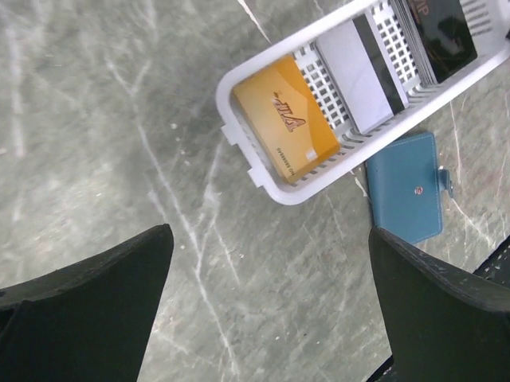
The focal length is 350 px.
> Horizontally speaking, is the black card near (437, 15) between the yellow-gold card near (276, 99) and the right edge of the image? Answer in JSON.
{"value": "yes"}
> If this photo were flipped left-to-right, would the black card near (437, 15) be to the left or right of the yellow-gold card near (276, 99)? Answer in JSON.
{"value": "left"}
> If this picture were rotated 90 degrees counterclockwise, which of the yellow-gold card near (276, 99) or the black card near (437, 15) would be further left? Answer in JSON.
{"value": "the black card"}
